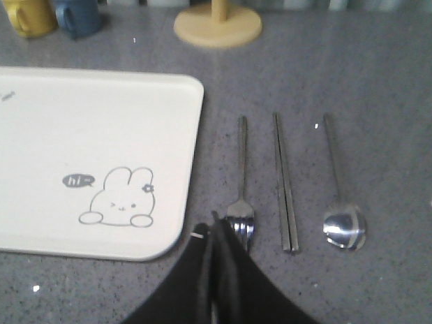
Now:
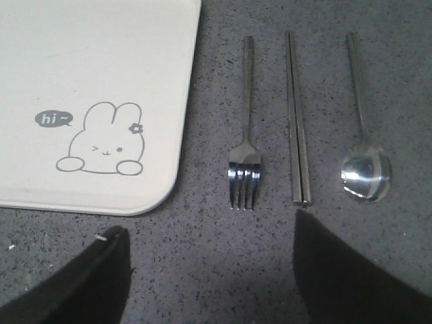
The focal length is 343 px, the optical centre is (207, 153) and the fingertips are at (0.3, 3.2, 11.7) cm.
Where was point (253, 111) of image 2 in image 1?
[247, 175]
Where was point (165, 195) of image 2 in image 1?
[172, 243]
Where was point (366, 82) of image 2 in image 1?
[341, 152]
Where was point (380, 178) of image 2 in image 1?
[357, 231]
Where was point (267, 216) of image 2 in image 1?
[261, 262]
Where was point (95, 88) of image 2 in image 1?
[114, 156]
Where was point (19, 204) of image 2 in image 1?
[44, 251]
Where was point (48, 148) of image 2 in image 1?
[72, 204]
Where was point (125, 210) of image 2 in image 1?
[137, 256]
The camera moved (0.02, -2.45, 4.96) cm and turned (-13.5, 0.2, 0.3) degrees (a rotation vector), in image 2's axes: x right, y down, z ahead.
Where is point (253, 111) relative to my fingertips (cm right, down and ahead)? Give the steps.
In image 1: (247, 175)
Lens distortion: small
With the camera's turn undone = (247, 175) rotated by (13.5, -0.2, -0.3) degrees = (246, 93)
Disparity in y = 93 − 111 = -18 px
Pixels from centre = 93 − 153 = -60 px
Depth = (focal length × move down − pixels from centre × move ahead) / disparity = (343 × (-2.45) − (-60) × 4.96) / (-18) = (-840.35 − (-297.6)) / (-18) = -542.75 / (-18) = 30.2 cm
Right of the camera = (x − centre x) × depth / focal length = (253 − 207) × 30.2 / 343 = 4.1 cm
Down from the camera = (y − centre y) × depth / focal length = (111 − 153) × 30.2 / 343 = -3.7 cm
From the fingertips = (right, down, depth) − fingertips = (4.1, -3.7, 30.2) − (0.3, 3.2, 11.7) = (3.8, -6.9, 18.5) cm
Between the fingers? no
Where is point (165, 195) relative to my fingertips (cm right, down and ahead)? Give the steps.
In image 1: (172, 243)
Lens distortion: small
With the camera's turn undone = (172, 243) rotated by (13.5, -0.2, -0.3) degrees = (172, 160)
Disparity in y = 160 − 195 = -35 px
Pixels from centre = 160 − 153 = 7 px
Depth = (focal length × move down − pixels from centre × move ahead) / disparity = (343 × (-2.45) − 7 × 4.96) / (-35) = (-840.35 − 34.72) / (-35) = -875.07 / (-35) = 25.0 cm
Right of the camera = (x − centre x) × depth / focal length = (165 − 207) × 25.0 / 343 = -3.1 cm
Down from the camera = (y − centre y) × depth / focal length = (195 − 153) × 25.0 / 343 = 3.1 cm
From the fingertips = (right, down, depth) − fingertips = (-3.1, 3.1, 25.0) − (0.3, 3.2, 11.7) = (-3.4, -0.1, 13.3) cm
Between the fingers? no
